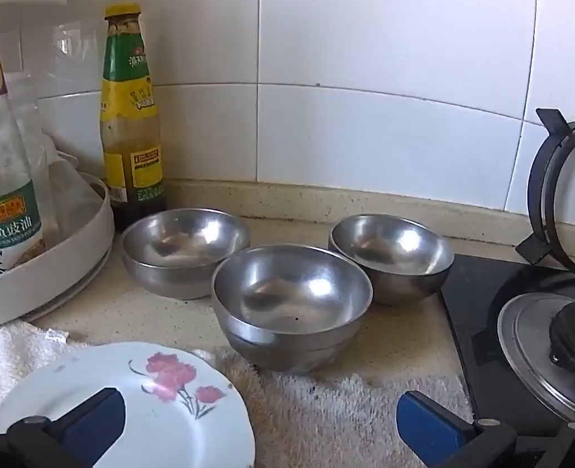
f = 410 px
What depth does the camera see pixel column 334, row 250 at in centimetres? 35.8
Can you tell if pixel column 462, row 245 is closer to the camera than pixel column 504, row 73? no
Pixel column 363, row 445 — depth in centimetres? 22.8
